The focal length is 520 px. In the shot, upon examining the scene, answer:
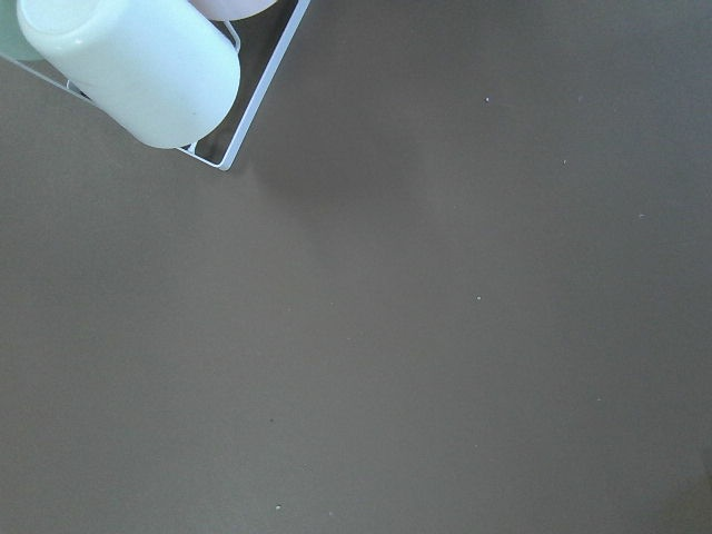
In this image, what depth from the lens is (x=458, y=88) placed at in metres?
0.352

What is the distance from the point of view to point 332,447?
365mm

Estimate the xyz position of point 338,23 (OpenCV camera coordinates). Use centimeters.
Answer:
(-1.2, -17.2, 36.1)

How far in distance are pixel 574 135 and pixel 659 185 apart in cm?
6.3

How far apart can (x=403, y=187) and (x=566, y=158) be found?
11.0 cm

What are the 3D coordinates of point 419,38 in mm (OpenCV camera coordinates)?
(43, -159, 355)

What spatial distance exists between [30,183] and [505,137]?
35.0 centimetres

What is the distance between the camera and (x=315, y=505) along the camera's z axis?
367 mm

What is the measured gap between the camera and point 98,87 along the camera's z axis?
24.1cm

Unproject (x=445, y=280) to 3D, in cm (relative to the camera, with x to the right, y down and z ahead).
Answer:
(6.1, 0.7, 35.5)

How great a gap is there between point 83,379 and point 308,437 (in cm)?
17.5

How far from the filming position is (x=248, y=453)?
1.222ft

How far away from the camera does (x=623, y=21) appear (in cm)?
33.9

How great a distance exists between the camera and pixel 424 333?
35.7 cm

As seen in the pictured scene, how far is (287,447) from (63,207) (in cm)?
24.4

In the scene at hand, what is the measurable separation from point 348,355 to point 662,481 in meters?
0.223

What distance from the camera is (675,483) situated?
0.338m

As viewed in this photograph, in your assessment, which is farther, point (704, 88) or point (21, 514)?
point (21, 514)

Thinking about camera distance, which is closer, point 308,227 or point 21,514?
point 308,227

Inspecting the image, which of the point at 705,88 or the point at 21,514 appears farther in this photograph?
the point at 21,514

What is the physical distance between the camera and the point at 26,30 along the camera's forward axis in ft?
0.735
